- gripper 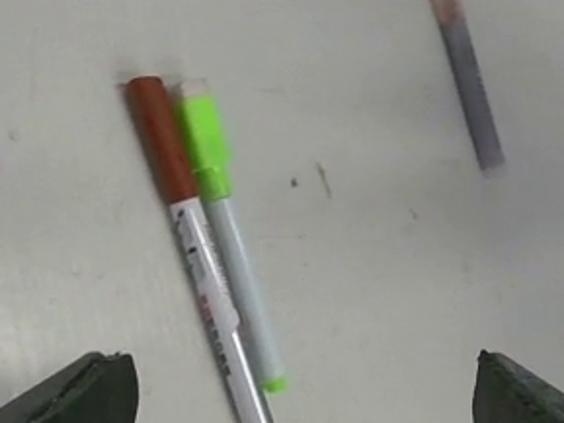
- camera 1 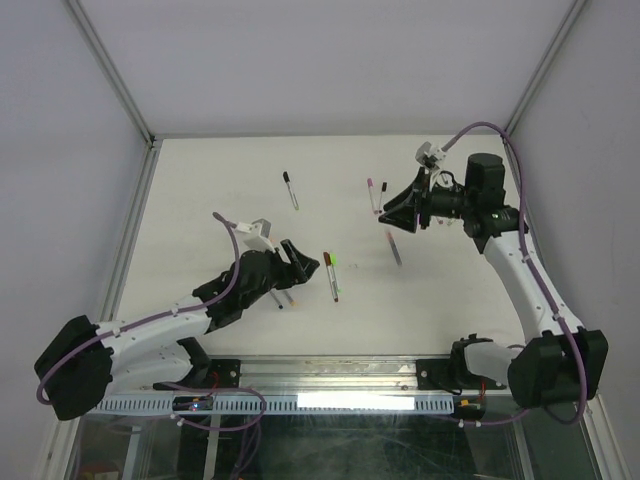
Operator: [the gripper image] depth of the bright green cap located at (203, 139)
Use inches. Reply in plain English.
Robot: Roughly 10.3 inches from the viewpoint.
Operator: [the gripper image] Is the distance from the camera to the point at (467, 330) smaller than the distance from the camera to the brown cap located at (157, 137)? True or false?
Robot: False
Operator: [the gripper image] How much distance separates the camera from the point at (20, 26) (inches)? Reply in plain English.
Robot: 9.3 inches, roughly.
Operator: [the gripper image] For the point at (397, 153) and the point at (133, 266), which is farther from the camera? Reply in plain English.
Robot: I'd go with the point at (397, 153).
